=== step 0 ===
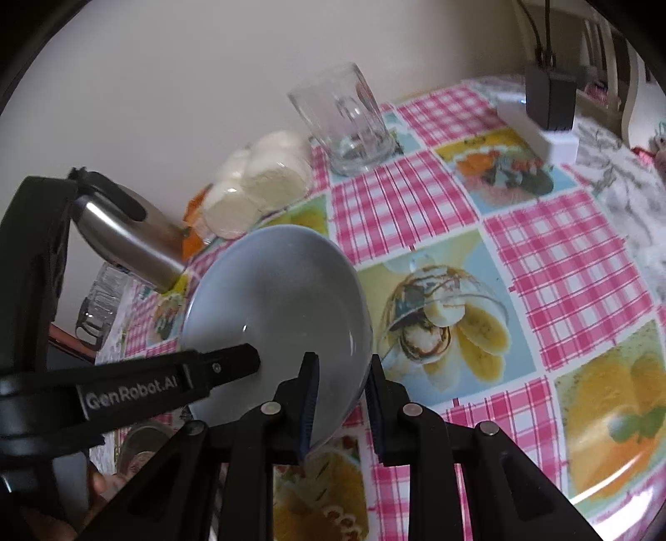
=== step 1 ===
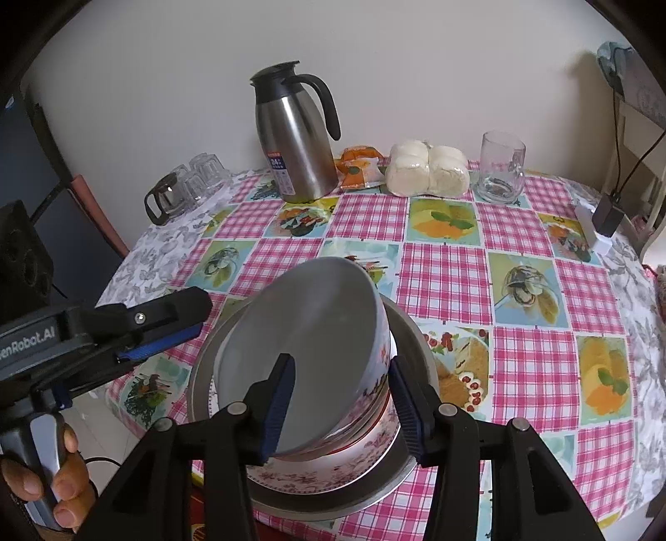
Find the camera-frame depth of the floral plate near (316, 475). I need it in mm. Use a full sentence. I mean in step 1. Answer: From where the picture was taken, the floral plate near (316, 475) is about 173 millimetres away.
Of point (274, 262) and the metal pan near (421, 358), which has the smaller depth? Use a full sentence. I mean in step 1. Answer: Of point (274, 262) and the metal pan near (421, 358), the camera is closer to the metal pan near (421, 358).
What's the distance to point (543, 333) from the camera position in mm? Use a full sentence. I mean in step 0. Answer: Point (543, 333) appears at a camera distance of 122 millimetres.
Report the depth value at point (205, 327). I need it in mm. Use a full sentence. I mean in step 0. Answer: Seen from the camera, point (205, 327) lies at a depth of 143 millimetres.
